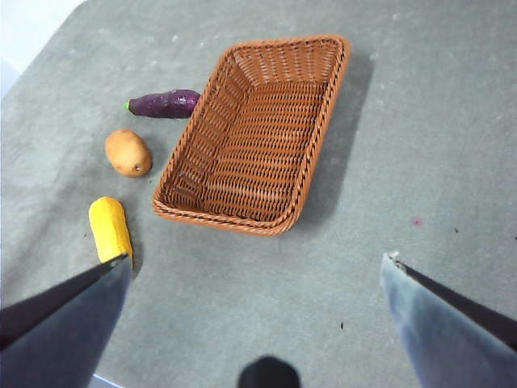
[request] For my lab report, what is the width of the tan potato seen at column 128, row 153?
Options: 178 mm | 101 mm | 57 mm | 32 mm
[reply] 57 mm
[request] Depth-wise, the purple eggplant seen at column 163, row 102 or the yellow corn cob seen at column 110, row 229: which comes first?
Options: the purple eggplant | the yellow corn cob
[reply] the yellow corn cob
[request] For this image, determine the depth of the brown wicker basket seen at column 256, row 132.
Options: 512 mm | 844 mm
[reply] 512 mm
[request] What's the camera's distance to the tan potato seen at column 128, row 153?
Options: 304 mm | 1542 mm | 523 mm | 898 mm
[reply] 523 mm
